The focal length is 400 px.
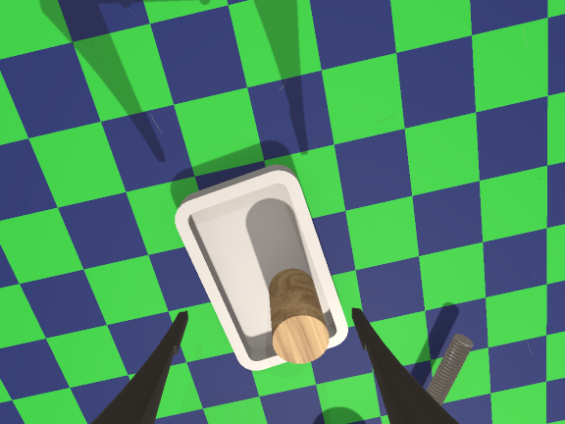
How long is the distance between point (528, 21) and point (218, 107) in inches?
6.38

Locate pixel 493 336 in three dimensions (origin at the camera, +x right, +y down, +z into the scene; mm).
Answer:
(138, 81, 263)

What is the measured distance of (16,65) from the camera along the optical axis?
191 mm

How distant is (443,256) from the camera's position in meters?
0.242

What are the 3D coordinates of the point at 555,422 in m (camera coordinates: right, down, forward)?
(0.196, 0.151, 0.291)

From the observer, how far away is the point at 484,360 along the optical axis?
0.269 meters

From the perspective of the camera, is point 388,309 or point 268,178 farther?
point 388,309

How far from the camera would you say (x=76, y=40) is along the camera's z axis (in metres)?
0.189

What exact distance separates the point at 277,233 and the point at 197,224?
4.5 centimetres

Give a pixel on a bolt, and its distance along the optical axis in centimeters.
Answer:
(449, 367), 24.6 centimeters

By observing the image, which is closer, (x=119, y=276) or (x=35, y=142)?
(x=35, y=142)

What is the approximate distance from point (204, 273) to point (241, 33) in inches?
4.95

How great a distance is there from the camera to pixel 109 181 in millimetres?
212

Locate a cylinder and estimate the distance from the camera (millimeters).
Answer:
[296, 317], 188 millimeters

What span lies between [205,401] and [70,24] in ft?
0.772

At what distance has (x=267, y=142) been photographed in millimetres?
212

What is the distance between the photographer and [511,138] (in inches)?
8.69

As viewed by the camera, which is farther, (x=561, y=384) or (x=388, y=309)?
(x=561, y=384)

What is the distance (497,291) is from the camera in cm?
25.2

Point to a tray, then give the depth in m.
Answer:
[254, 255], 0.229 m
